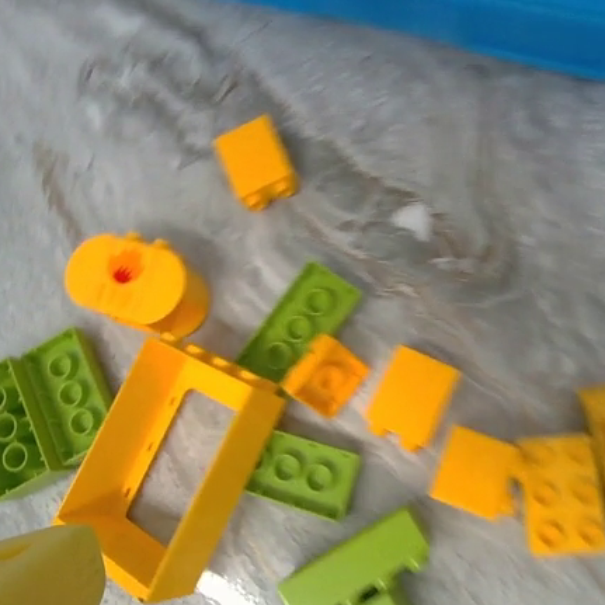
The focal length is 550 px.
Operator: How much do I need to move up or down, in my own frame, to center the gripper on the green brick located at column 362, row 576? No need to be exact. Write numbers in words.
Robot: Eleven centimetres down.
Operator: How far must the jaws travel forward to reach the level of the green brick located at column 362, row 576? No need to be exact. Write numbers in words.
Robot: Nine centimetres.
